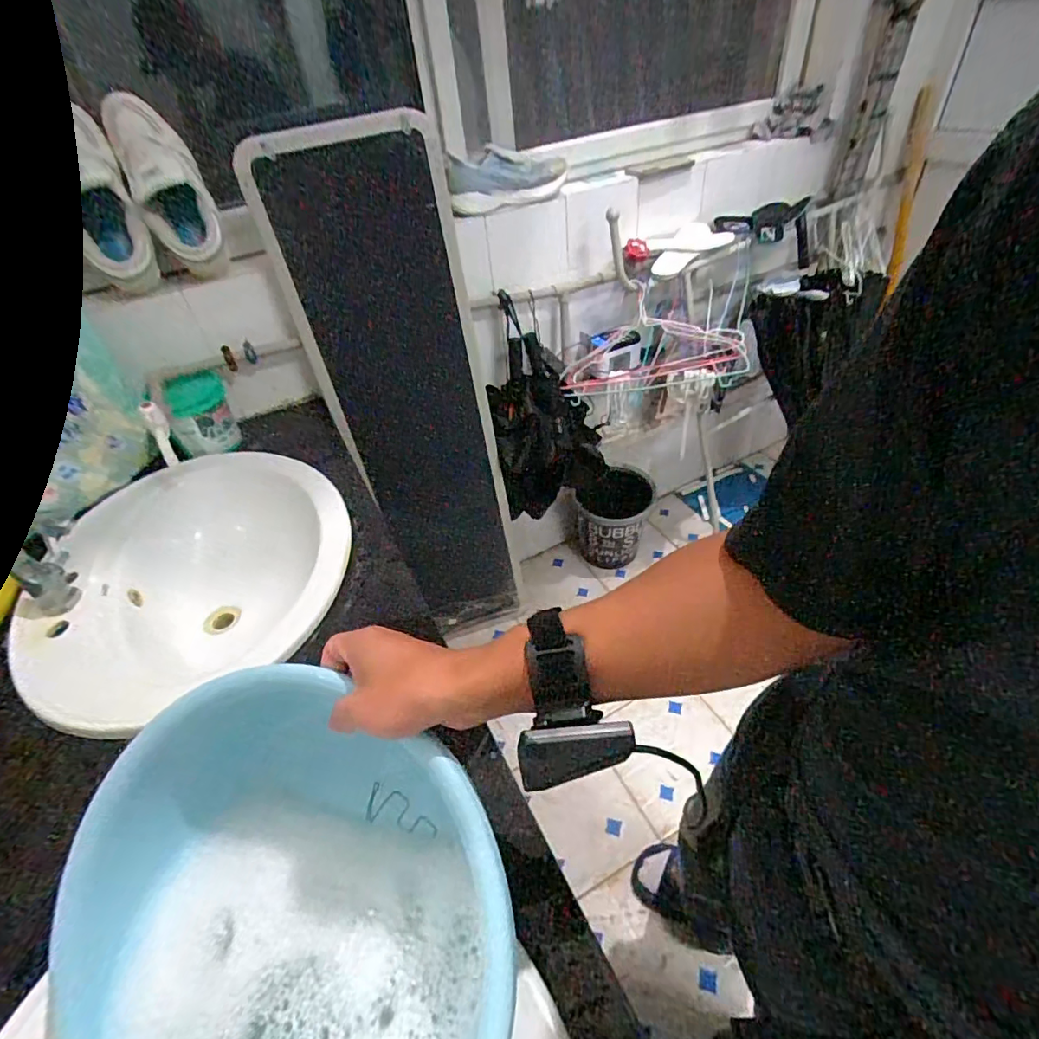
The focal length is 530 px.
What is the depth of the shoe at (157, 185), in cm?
87.5
